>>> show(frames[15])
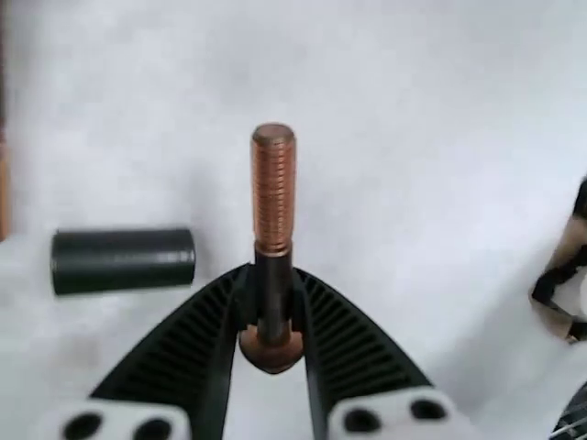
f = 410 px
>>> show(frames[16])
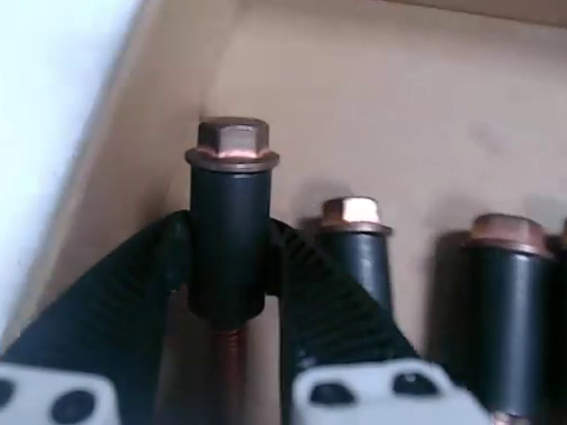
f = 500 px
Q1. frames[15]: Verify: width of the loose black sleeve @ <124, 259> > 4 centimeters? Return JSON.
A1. {"answer": false}

